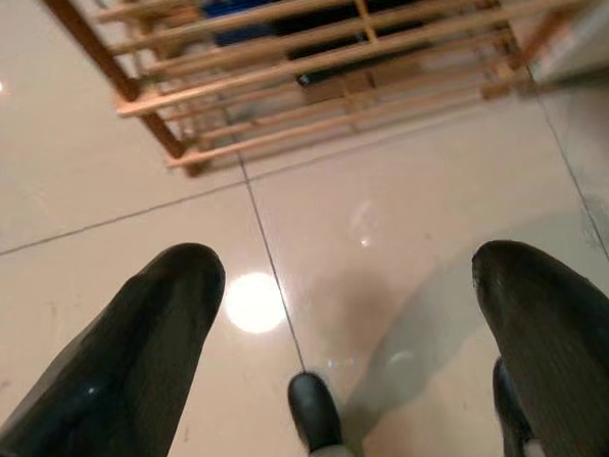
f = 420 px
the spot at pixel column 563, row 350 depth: 7 centimeters
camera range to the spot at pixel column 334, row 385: 68 centimeters
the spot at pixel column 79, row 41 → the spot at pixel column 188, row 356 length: 41 centimeters
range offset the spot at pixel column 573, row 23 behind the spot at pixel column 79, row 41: 17 centimeters
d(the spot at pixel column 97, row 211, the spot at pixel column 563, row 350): 77 centimeters
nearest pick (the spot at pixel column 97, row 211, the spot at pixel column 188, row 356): The spot at pixel column 188, row 356
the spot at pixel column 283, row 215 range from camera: 72 centimeters
